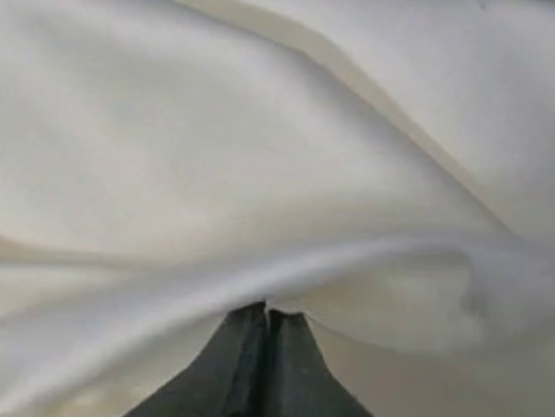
camera depth of the spot at column 499, row 158 (mm): 169
the spot at column 509, row 15 distance from viewpoint (mm): 171
the spot at column 45, row 145 depth (from camera) (mm): 176
the pillowcase at column 269, row 116 depth (mm): 165
